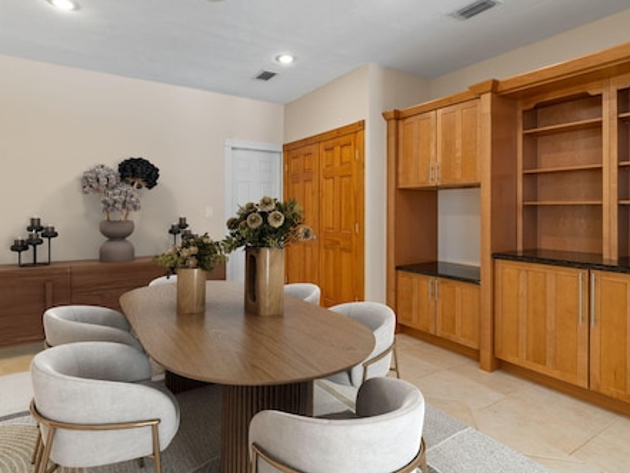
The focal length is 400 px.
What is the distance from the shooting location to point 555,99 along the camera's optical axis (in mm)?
3172

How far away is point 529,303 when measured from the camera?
301cm

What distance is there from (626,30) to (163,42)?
3.64 metres

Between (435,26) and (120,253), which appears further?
(120,253)

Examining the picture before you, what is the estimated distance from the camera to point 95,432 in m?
1.34

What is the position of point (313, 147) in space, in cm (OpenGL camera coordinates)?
(-2, 107, -471)

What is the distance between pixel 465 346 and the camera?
3560 mm

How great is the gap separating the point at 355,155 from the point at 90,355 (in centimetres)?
313

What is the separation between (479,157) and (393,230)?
1079mm

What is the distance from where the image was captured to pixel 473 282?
3.38m

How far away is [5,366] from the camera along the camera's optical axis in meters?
3.17

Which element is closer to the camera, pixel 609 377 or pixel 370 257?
pixel 609 377

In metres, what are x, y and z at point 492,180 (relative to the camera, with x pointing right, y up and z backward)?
(1.42, 0.45, -3.24)

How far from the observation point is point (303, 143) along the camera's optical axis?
4863mm

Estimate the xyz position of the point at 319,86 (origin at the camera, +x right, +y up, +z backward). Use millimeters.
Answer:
(43, 1752, -4572)

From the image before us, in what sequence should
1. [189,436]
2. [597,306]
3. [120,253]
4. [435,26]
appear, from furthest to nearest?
[120,253] → [435,26] → [597,306] → [189,436]

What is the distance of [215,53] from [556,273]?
11.0ft

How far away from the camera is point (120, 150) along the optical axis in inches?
164

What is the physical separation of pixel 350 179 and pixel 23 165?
10.6 ft

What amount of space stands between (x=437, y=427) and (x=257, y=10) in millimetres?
3038

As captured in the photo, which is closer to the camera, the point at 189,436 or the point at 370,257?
the point at 189,436

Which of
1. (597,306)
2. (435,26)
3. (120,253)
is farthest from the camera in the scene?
(120,253)

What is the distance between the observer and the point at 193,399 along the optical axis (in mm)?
2622
